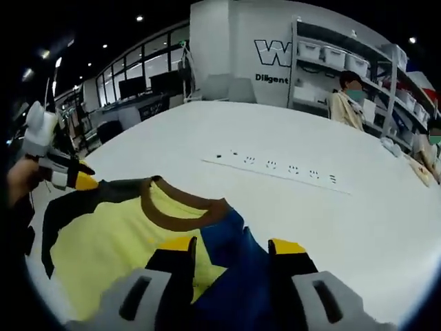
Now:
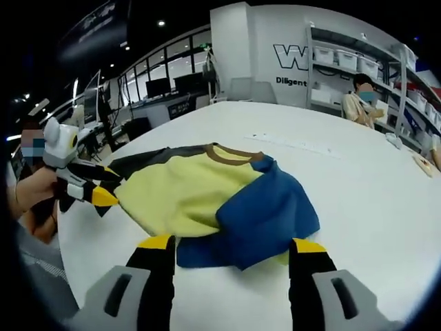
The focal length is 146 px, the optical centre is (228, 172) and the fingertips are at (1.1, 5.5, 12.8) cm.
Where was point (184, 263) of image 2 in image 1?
out of view
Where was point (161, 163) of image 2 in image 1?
[89, 214]
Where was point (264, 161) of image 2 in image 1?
[228, 223]
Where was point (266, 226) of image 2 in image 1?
out of view
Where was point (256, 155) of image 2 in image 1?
[215, 206]
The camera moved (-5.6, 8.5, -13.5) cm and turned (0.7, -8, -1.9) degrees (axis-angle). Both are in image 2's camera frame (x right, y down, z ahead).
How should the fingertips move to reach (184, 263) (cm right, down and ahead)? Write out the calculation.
Match in image 1: out of view, so can't triangulate
Estimated depth ≈ 14.2 cm
Right of the camera ≈ -5.2 cm
Down from the camera ≈ 10.8 cm
From the fingertips = (right, down, depth) − fingertips = (-5.2, 10.8, 14.2) − (1.1, 5.5, 12.8) = (-6.3, 5.3, 1.4) cm
Would closing now pinch that exact spot? no
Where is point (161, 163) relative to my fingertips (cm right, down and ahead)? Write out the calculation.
Match in image 1: (89, 214)
Lens distortion: too large to triangulate
Estimated depth ≈ 31.8 cm
Right of the camera ≈ -15.9 cm
Down from the camera ≈ -2.1 cm
From the fingertips = (right, down, depth) − fingertips = (-15.9, -2.1, 31.8) − (1.1, 5.5, 12.8) = (-17.0, -7.6, 19.0) cm
Would closing now pinch that exact spot? no
